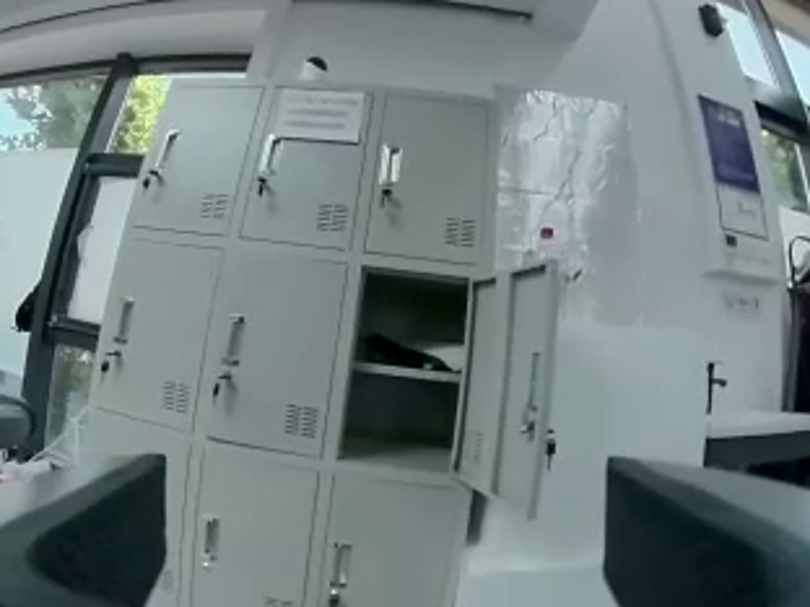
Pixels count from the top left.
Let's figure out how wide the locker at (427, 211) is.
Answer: Approx. 0.262 m.
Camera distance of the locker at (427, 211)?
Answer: Approx. 0.875 m.
